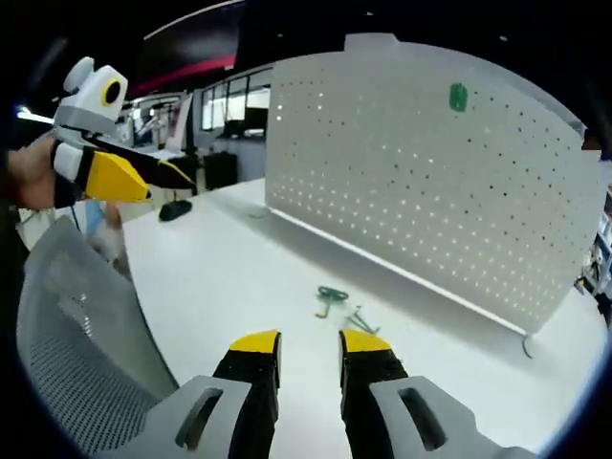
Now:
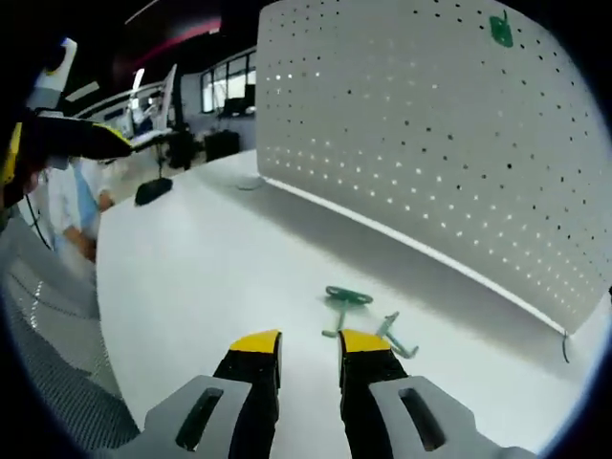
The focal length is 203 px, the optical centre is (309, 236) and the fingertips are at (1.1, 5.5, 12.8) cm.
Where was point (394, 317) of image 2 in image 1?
[361, 305]
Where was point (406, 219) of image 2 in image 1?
[386, 249]
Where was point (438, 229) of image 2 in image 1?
[411, 257]
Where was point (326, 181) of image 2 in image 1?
[319, 215]
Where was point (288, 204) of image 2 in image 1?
[289, 230]
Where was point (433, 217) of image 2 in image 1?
[407, 248]
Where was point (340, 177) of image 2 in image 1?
[331, 213]
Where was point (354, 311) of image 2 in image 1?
[336, 304]
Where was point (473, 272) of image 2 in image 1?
[439, 288]
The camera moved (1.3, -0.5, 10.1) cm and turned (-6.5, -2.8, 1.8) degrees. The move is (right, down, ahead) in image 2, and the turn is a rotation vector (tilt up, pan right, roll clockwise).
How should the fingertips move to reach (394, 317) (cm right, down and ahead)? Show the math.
In image 1: (361, 305)
Lens distortion: noticeable, but triangulation still works here
Without the rotation = (361, 305) rotated by (6.5, 2.8, -1.8) degrees = (372, 279)
Shift in y = 279 - 317 = -38 px
Pixels from centre = 279 - 236 = 43 px
Depth = (focal length * move down - pixels from centre * move ahead) / shift = (203 * (-0.5) - 43 * 10.1) / (-38) = (-101.5 - 434.3) / (-38) = -535.8 / (-38) = 14.1 cm
Right of the camera: about 6.7 cm
Down from the camera: about 6.4 cm
From the fingertips = (right, down, depth) - fingertips = (6.7, 6.4, 14.1) - (1.1, 5.5, 12.8) = (5.6, 0.9, 1.3) cm
Would the fingertips close on that exact spot? no
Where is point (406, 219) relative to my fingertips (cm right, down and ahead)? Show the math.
In image 1: (386, 249)
Lens distortion: too large to triangulate
Depth: about 24.2 cm
Right of the camera: about 12.6 cm
Down from the camera: about -2.2 cm
From the fingertips = (right, down, depth) - fingertips = (12.6, -2.2, 24.2) - (1.1, 5.5, 12.8) = (11.5, -7.7, 11.4) cm
Would the fingertips close on that exact spot? no
